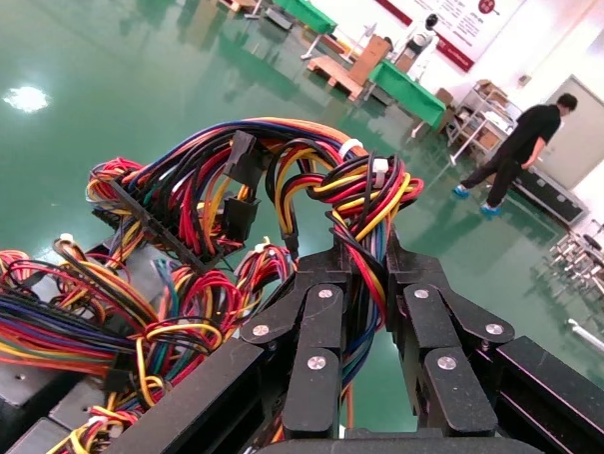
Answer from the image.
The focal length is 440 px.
Please report the distance between the lens and point column 79, row 433. Use centimeters.
Answer:
19.5 cm
which is deeper point column 321, row 331 or point column 131, row 315
Answer:
point column 131, row 315
How far from the camera would you say point column 542, row 364 is? Use centimeters.
Answer:
8.5 cm
Which of these two is further from the camera: point column 499, row 449, point column 51, row 308?
Answer:
point column 51, row 308
Please report the distance between the lens and point column 235, row 366. Use centimeters.
Answer:
9.0 cm
